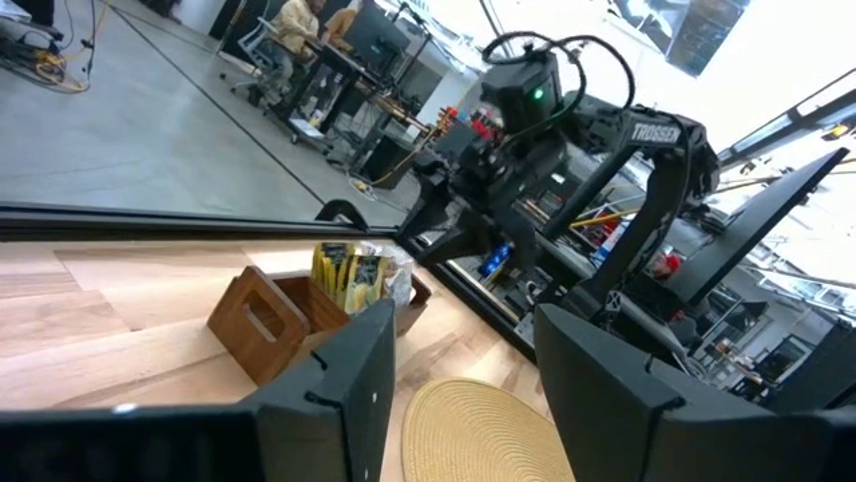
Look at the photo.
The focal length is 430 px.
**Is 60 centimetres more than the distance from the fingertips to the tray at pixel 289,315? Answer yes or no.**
yes

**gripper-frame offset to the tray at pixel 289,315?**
11.9 centimetres left, 10.7 centimetres down, 19.4 centimetres forward

